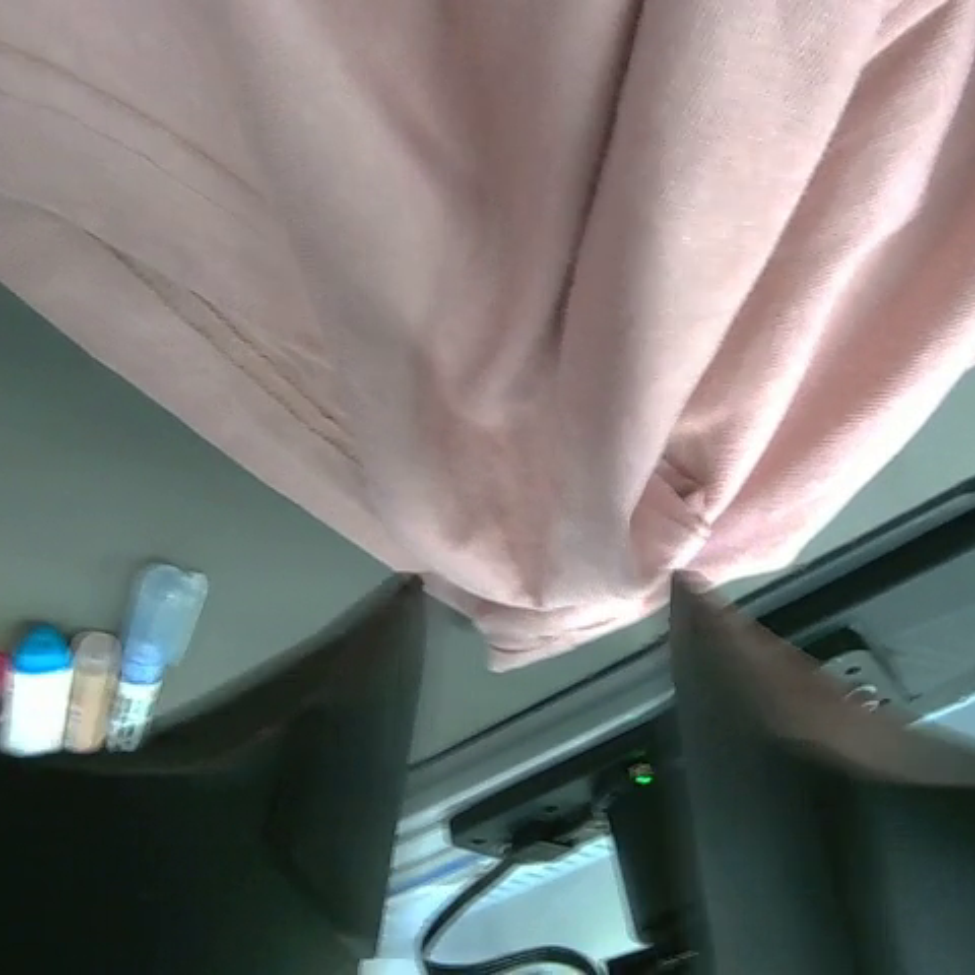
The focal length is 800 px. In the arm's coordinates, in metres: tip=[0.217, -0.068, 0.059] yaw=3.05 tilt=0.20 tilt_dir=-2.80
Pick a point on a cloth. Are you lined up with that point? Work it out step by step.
Cloth: pixel (571, 295)
Spot straight below the gripper: (517, 470)
Offset right in the image ≈ 0.010 m
Offset up in the image ≈ 0.045 m
Image right, in the arm's axes = (cos(yaw), sin(yaw)) = (cos(3.05), sin(3.05)) = (-0.996, 0.091)
Image up, in the arm's axes = (-sin(yaw), cos(yaw)) = (-0.091, -0.996)
Move = offset right * image right + offset up * image up = 0.010 * (-0.996, 0.091) + 0.045 * (-0.091, -0.996) = (-0.014, -0.044) m
Goal = tip + move = (0.217, -0.068) + (-0.014, -0.044) = (0.203, -0.112) m
Distance to move = sqrt((-0.014)^2 + (-0.044)^2) = 0.046 m
Lined up (within 0.02 m)? 0.046 >= 0.02, so no
